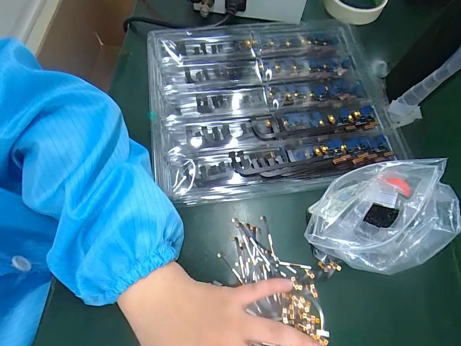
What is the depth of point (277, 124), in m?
0.28
